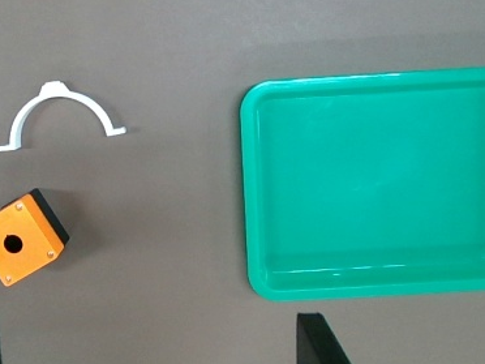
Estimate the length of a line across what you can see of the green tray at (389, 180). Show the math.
Real span ≈ 26.1 cm
Edge pixels: (385, 74), (397, 293)
Span in the image = √((397 - 385)² + (293 - 74)²) = 219 px
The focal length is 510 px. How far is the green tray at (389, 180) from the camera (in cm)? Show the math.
Depth = focal length × real span / span in the image = 510 × 26.1 / 219 = 60.8 cm
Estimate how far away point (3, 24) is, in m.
0.591
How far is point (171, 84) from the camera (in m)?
0.596
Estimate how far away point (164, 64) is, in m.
0.593
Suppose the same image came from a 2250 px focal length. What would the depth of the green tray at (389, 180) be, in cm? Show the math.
Depth = focal length × real span / span in the image = 2250 × 26.1 / 219 = 268.2 cm
